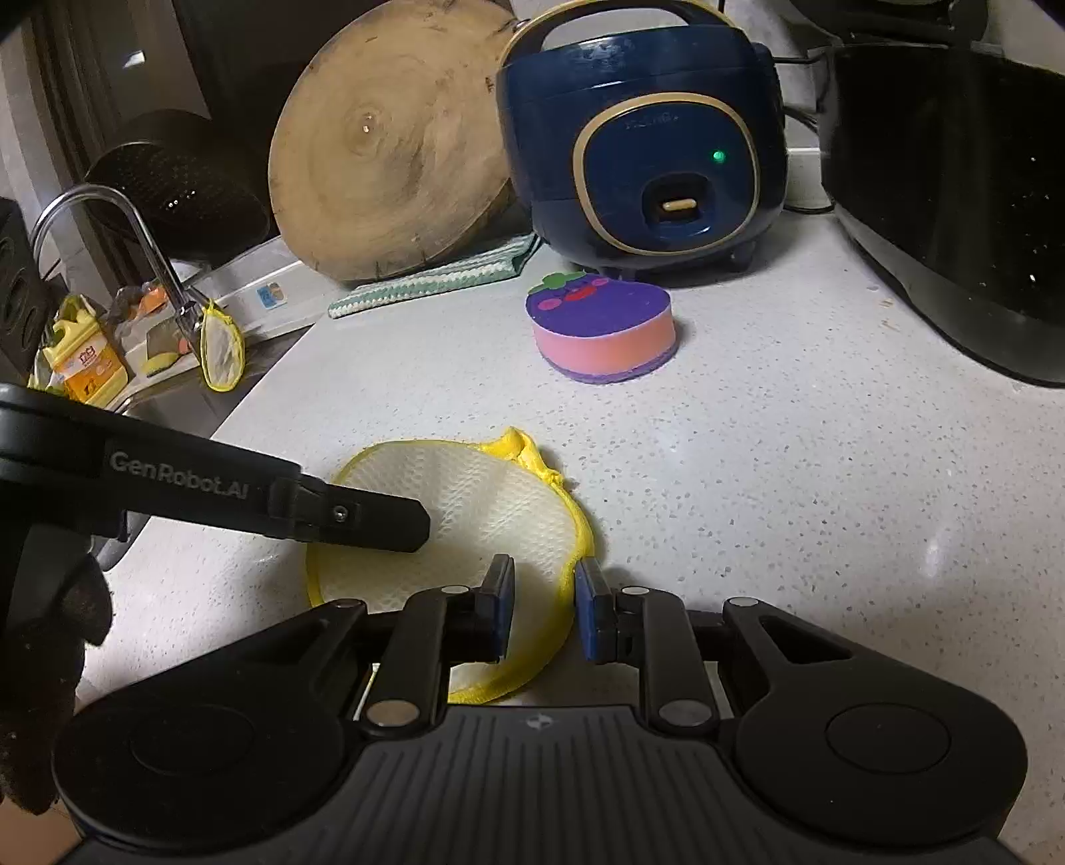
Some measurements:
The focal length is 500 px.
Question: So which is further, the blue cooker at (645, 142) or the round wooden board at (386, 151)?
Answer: The round wooden board

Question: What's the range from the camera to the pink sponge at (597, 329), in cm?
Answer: Roughly 25.7 centimetres

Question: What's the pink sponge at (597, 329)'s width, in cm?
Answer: Roughly 7.9 centimetres

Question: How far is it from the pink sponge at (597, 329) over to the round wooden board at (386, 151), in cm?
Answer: Roughly 37.9 centimetres

